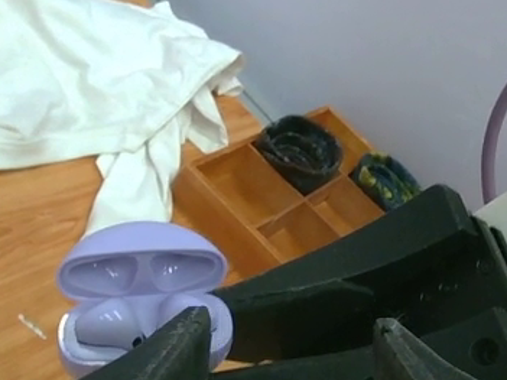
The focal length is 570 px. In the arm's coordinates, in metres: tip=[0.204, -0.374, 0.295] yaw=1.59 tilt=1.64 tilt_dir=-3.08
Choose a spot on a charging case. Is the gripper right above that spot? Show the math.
Charging case: pixel (152, 265)
Spot straight below the gripper: (242, 377)
Gap right in the image ≈ -0.037 m
Gap up in the image ≈ 0.015 m
Image right, in the arm's axes = (cos(yaw), sin(yaw)) = (cos(1.59), sin(1.59)) = (-0.019, 1.000)
Image up, in the arm's axes = (-sin(yaw), cos(yaw)) = (-1.000, -0.019)
Move = gap right × image right + gap up × image up = -0.037 × (-0.019, 1.000) + 0.015 × (-1.000, -0.019) = (-0.014, -0.037) m
New position = tip + move = (0.204, -0.374) + (-0.014, -0.037) = (0.190, -0.411) m
Length of the move = √((-0.014)² + (-0.037)²) = 0.040 m
Lined up (within 0.02 m)? 0.040 ≥ 0.02, so no
